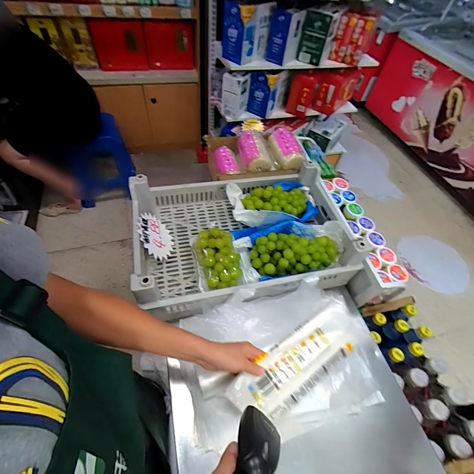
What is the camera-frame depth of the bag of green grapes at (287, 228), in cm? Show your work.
Opposite edges: (237, 250), (342, 231)
Real size across the view ≈ 29.0 cm
Apparent size = √((342 - 237)² + (250 - 231)²) = 107 px
Focal length ≈ 260 px
Depth = focal length × real size / apparent size = 260 × 29.0 / 107 = 70.5 cm
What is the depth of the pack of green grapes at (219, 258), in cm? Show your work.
Opposite edges: (207, 228), (229, 287)
Real size across the view ≈ 16.2 cm
Apparent size = √((229 - 207)² + (287 - 228)²) = 63 px
Depth = focal length × real size / apparent size = 260 × 16.2 / 63 = 66.9 cm
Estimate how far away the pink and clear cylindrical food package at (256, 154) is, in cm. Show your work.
Opposite edges: (244, 130), (260, 172)
Real size across the view ≈ 15.0 cm
Apparent size = √((260 - 244)² + (172 - 130)²) = 45 px
Depth = focal length × real size / apparent size = 260 × 15.0 / 45 = 86.7 cm
